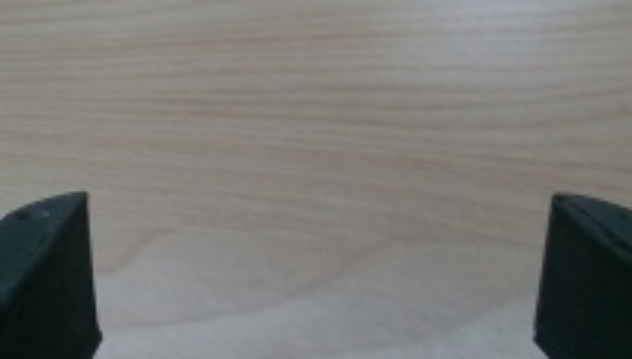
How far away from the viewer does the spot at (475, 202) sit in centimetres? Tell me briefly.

Approximately 16.2 cm.

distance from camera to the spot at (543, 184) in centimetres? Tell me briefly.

16.3 cm from the camera.

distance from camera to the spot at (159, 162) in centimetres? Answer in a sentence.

It's 17.9 cm away.

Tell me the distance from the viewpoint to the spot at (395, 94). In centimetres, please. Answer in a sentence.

It's roughly 18.2 cm from the lens.

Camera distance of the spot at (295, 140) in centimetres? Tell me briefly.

17.8 cm, roughly.

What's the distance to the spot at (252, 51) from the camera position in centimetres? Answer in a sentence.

It's roughly 19.7 cm from the lens.

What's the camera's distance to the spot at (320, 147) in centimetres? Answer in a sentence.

It's 17.6 cm away.

